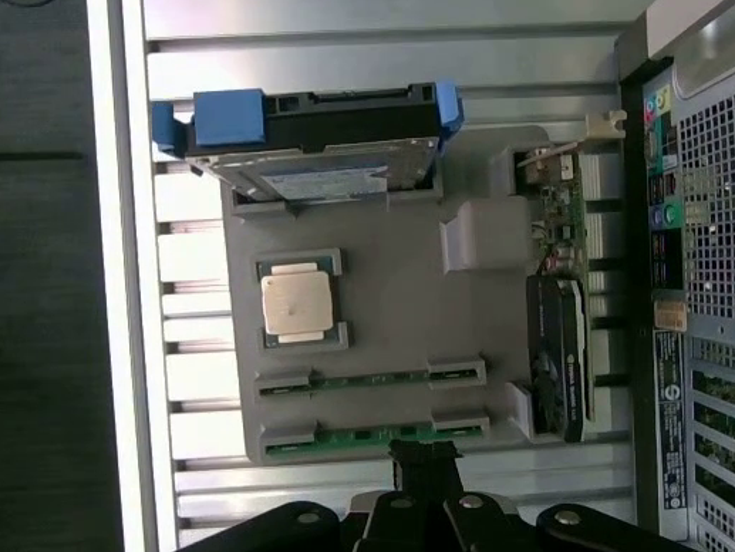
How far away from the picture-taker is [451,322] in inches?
14.48

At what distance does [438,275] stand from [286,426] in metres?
0.14

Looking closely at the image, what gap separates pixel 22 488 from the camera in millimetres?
1263

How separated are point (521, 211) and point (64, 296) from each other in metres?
1.26

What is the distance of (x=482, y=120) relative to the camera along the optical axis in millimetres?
375

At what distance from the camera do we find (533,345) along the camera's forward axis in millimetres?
334

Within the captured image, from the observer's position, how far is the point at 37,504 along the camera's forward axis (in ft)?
4.14

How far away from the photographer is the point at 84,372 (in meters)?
1.25

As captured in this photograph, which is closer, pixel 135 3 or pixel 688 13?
pixel 688 13

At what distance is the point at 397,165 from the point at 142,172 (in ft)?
0.66

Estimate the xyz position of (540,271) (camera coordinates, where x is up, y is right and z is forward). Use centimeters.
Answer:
(0.3, 10.4, 33.0)

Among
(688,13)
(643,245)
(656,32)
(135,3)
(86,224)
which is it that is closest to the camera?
(688,13)

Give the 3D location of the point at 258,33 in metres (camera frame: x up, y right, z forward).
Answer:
(0.161, -0.072, 0.379)

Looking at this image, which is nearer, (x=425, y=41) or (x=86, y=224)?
(x=425, y=41)

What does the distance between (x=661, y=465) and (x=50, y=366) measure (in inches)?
49.91

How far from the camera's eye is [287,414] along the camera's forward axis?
0.37 meters

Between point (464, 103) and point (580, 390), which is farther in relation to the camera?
point (464, 103)

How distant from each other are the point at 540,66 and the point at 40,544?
4.687ft

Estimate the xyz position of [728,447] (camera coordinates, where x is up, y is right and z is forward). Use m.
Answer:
(-0.099, 0.209, 0.307)

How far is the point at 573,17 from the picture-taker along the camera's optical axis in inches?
14.66

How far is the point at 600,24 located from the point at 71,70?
123.4 cm

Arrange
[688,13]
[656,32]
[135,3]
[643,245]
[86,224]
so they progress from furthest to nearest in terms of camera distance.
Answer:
[86,224] > [135,3] > [643,245] > [656,32] > [688,13]

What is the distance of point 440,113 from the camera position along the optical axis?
21.6cm
